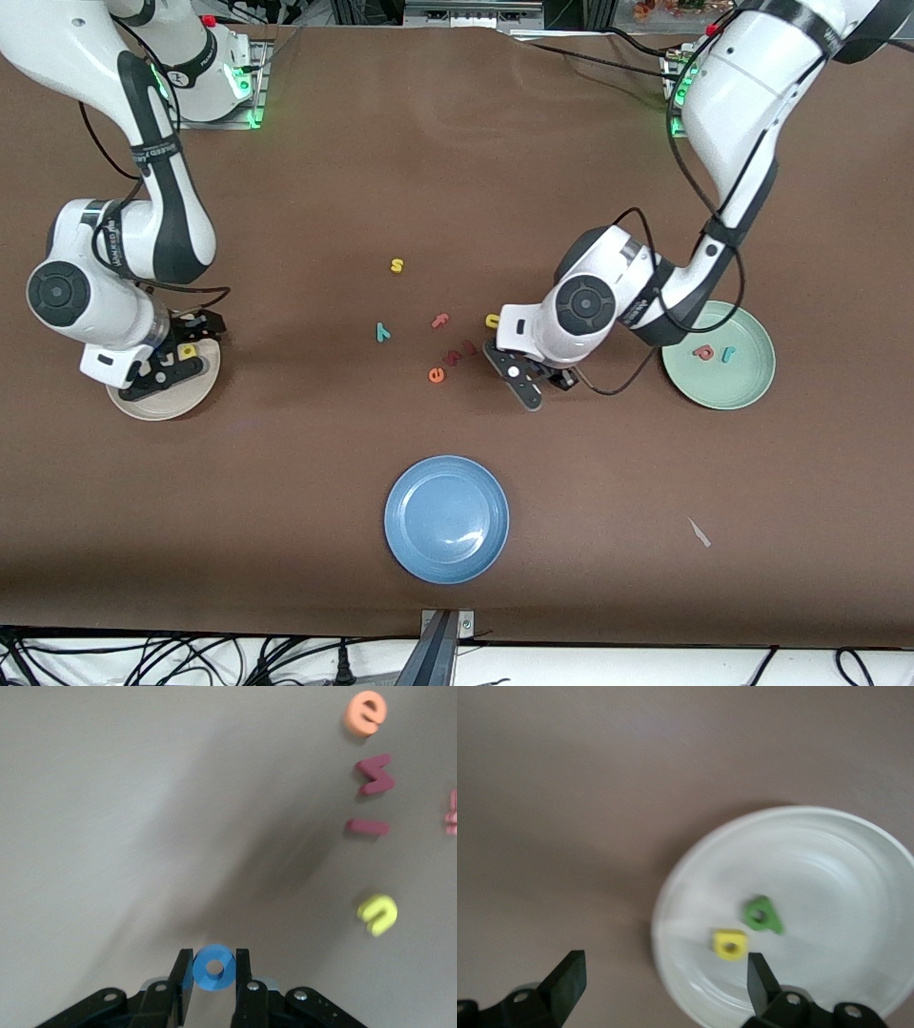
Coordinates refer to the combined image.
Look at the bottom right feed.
(1) How far do I need to slide sideways to line up with the round beige plate at (842, 864), in mm? No need to be exact.
Solution: Right: 126 mm
(2) if the hand moves 20 mm straight ahead, does it still fall short of the round beige plate at (842, 864)
(Y/N)
Solution: Y
(3) To have my jaws aim straight at the round beige plate at (842, 864), which way in my camera view: up or down?
Solution: Up
